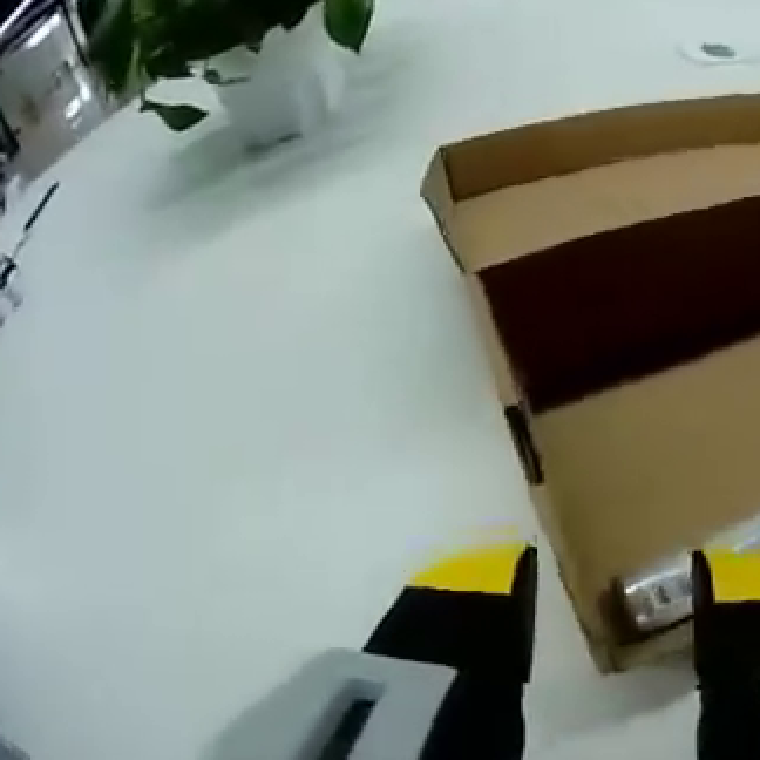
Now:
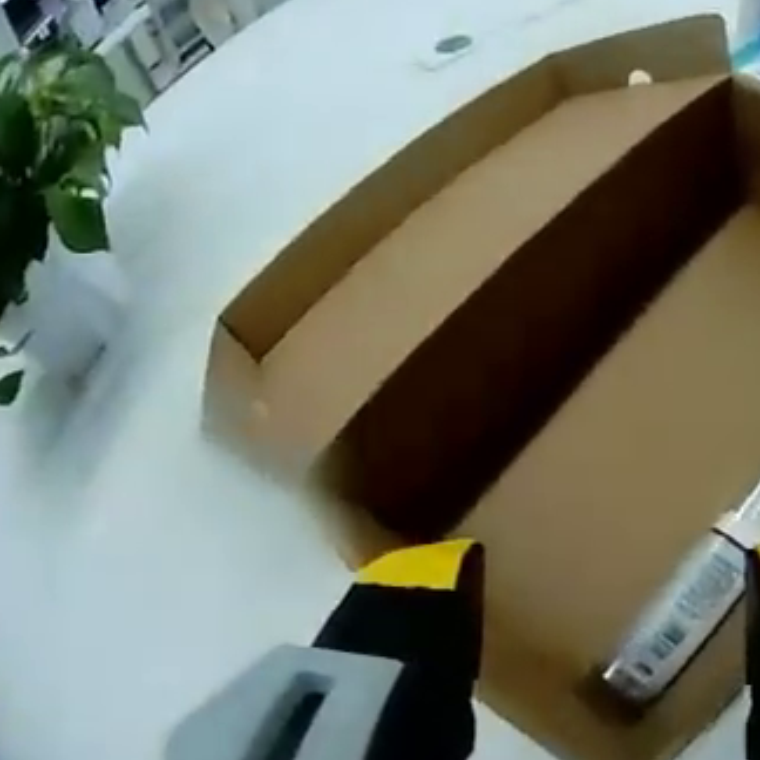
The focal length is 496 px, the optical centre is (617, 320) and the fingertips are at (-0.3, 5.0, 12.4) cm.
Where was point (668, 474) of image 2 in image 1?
out of view
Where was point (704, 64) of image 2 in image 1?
out of view
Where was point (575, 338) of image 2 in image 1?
[730, 314]
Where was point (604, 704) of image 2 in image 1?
[608, 617]
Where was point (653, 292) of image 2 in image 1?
out of view
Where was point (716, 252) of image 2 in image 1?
out of view
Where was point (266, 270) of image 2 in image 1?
[497, 135]
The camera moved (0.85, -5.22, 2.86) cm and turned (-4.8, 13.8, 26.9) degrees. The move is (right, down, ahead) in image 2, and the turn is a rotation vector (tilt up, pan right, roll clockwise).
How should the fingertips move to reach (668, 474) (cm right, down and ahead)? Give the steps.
In image 1: out of view, so can't triangulate
Depth ≈ 22.9 cm
Right of the camera ≈ 2.4 cm
Down from the camera ≈ 7.4 cm
Offset = (right, down, depth) − fingertips = (2.4, 7.4, 22.9) − (-0.3, 5.0, 12.4) = (2.7, 2.4, 10.5) cm
If I closed now, would that point be between the fingertips? no
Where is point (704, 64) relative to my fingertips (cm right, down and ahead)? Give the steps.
In image 1: out of view, so can't triangulate
Depth ≈ 25.9 cm
Right of the camera ≈ 5.1 cm
Down from the camera ≈ -15.0 cm
Offset = (right, down, depth) − fingertips = (5.1, -15.0, 25.9) − (-0.3, 5.0, 12.4) = (5.4, -20.0, 13.5) cm
If I closed now, would that point be between the fingertips? no
